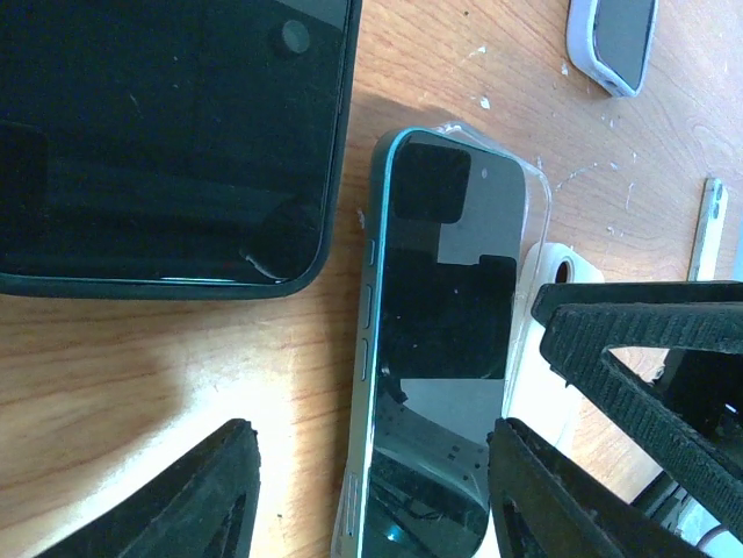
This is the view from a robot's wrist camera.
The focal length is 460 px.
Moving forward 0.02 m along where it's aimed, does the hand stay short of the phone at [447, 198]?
Yep
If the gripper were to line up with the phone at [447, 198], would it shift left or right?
right
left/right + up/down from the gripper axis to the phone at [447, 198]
0.021 m right and 0.039 m up
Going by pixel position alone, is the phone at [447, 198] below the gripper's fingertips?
Nope
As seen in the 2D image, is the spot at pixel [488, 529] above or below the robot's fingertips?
Below
